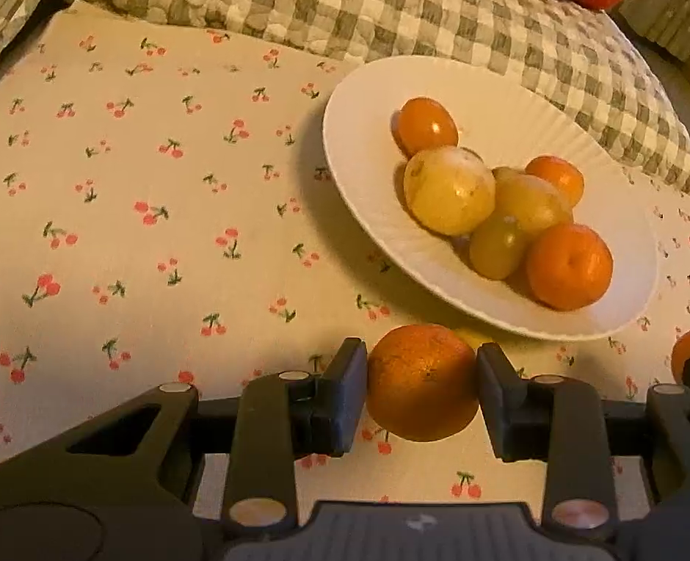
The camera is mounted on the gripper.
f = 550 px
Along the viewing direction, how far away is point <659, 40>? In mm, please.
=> 1909
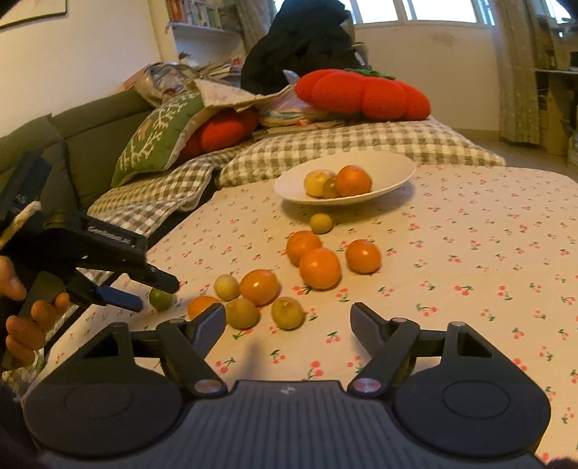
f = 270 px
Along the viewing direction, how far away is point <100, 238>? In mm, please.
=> 158
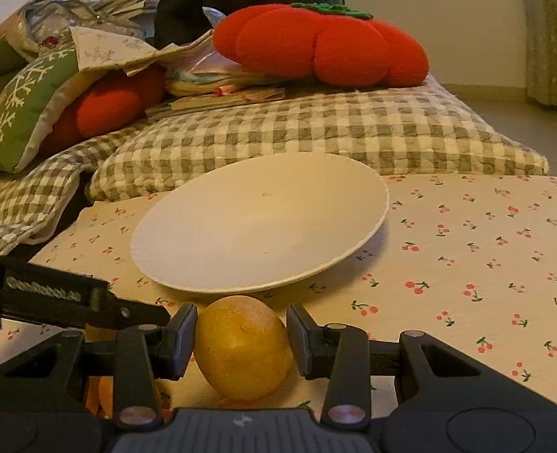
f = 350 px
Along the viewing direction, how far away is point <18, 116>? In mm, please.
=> 453
